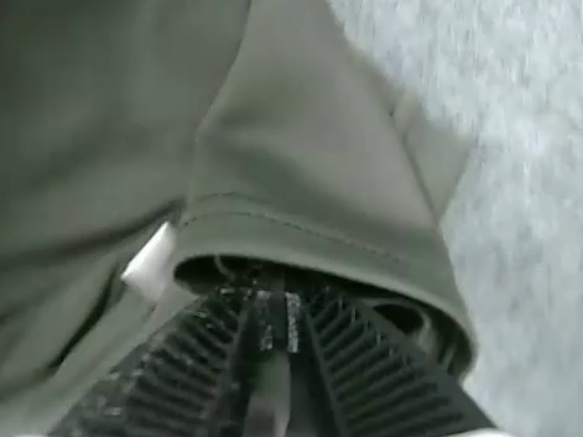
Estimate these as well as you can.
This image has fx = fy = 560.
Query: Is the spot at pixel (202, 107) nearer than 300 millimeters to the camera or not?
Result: yes
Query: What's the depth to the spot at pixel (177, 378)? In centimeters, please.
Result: about 9.5 centimeters
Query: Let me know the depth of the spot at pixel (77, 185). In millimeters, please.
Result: about 163 millimeters
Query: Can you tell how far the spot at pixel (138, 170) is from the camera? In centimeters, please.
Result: about 16.5 centimeters
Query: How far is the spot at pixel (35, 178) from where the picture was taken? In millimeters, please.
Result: about 162 millimeters
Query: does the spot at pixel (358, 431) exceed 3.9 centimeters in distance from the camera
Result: yes
